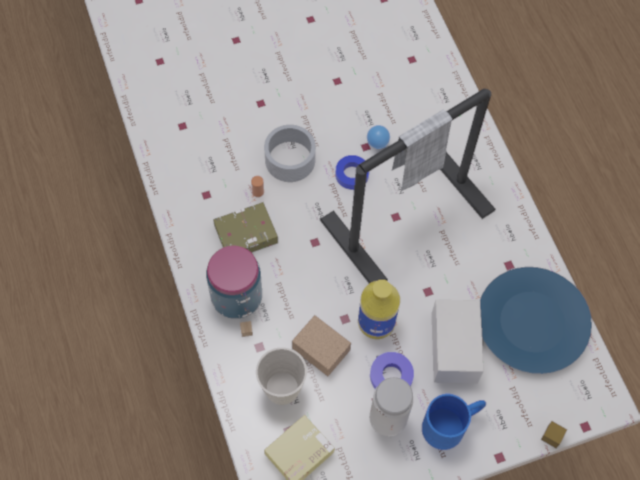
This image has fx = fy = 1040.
Can you tell how far the bottle seen at (x=378, y=309) is from the camera?
Options: 164 cm | 66 cm | 104 cm | 42 cm
Answer:
164 cm
How far back from the lens is the plate seen at (x=535, y=320)?
Options: 85 cm | 361 cm | 747 cm | 175 cm
Answer:
175 cm
Compute the depth of the jar seen at (x=234, y=282) in camera coordinates.
Options: 165 cm | 99 cm | 274 cm
Answer:
165 cm
Measure the plate seen at (x=535, y=320) to the point at (x=420, y=116), straight line.
Options: 70 cm | 44 cm
Answer:
44 cm
depth check: the point at (x=529, y=354) vs the point at (x=574, y=263), which is farther
Options: the point at (x=529, y=354) | the point at (x=574, y=263)
Answer:
the point at (x=574, y=263)
How far does the camera sit from the point at (x=420, y=116)?
Options: 121 cm | 192 cm
Answer:
192 cm
How much distance separates the camera from the point at (x=233, y=389)?
Options: 91 cm | 169 cm
Answer:
169 cm
